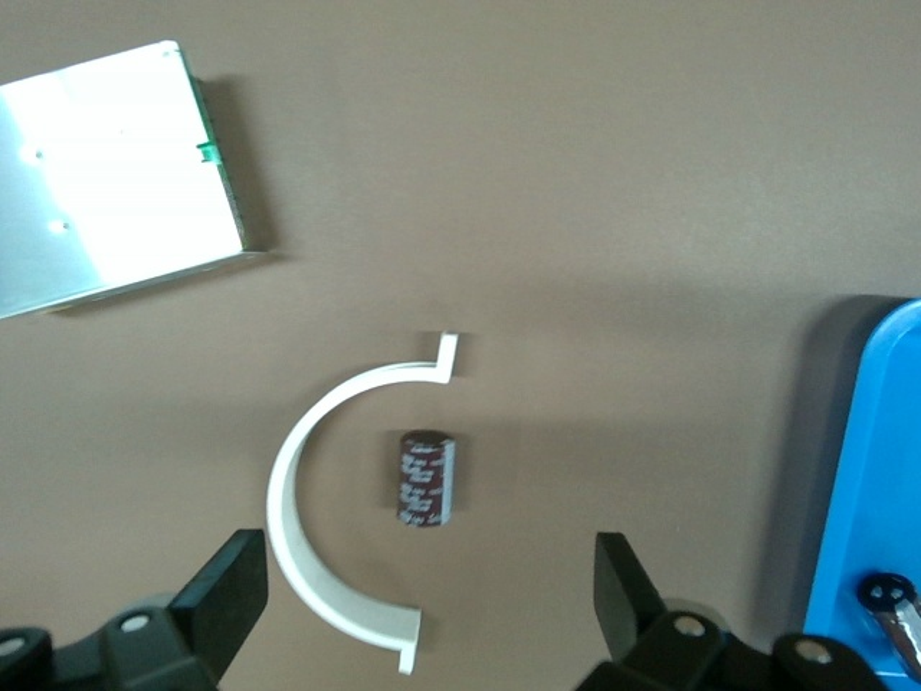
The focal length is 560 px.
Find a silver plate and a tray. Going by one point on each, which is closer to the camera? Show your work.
Silver plate: pixel (102, 182), depth: about 25.9 cm
Tray: pixel (879, 475), depth: about 32.9 cm
Comparison: 25.9 < 32.9
Answer: silver plate
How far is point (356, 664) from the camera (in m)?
0.347
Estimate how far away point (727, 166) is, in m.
0.300
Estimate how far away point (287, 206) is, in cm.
29.9
